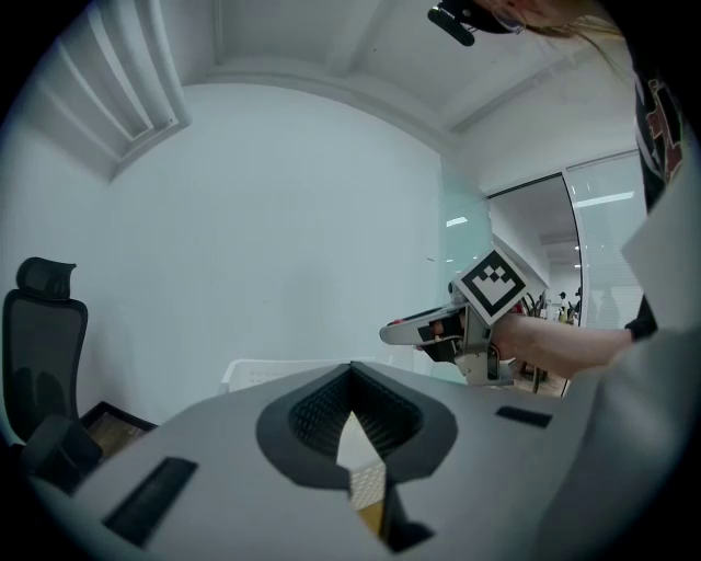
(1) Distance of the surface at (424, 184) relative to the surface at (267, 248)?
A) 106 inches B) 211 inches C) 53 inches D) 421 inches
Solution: C) 53 inches
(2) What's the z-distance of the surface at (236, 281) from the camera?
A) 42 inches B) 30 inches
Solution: B) 30 inches
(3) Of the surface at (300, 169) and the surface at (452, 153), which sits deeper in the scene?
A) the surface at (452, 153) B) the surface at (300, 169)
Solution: A) the surface at (452, 153)
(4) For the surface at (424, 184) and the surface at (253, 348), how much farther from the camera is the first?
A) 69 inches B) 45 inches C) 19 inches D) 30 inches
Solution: C) 19 inches
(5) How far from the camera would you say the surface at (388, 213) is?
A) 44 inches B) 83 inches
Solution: A) 44 inches
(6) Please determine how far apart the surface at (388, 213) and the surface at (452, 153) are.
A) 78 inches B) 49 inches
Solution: A) 78 inches
